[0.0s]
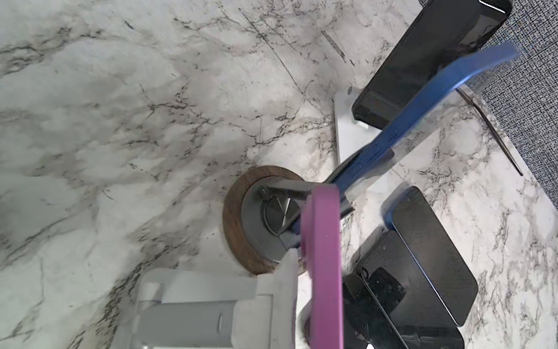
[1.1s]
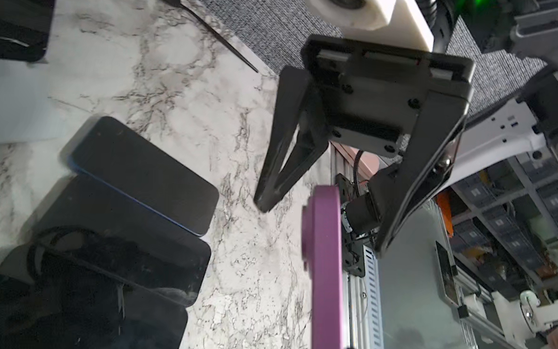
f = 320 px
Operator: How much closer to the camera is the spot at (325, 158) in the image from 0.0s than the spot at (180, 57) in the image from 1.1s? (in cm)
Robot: 16.9 centimeters.
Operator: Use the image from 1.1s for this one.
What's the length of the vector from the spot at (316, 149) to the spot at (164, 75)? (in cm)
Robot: 31.8 centimeters.
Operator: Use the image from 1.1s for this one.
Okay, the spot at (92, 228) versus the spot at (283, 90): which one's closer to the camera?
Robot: The spot at (283, 90).
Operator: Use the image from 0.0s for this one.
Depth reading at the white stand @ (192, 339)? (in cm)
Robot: 17.1 centimeters.
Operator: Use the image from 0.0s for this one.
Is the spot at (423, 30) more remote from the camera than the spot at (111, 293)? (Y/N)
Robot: Y.
